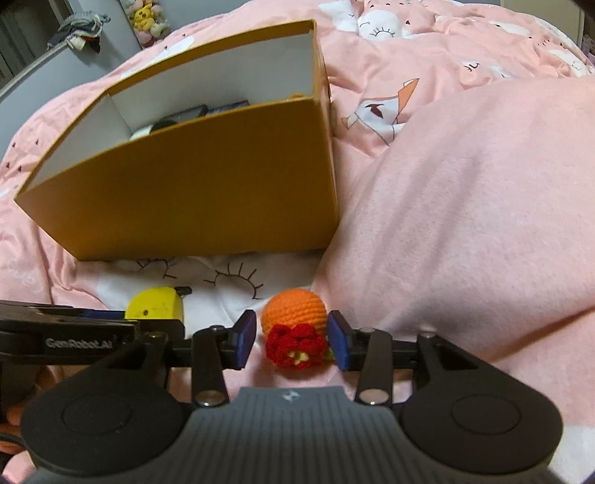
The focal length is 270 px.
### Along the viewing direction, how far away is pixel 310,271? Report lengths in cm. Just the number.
20.9

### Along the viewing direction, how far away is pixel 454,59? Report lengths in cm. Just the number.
27.4

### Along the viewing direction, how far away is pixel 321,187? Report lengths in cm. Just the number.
15.4

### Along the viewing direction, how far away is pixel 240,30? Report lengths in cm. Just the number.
37.4

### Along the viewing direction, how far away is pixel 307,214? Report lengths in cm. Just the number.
17.4

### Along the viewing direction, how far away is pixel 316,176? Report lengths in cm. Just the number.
14.8

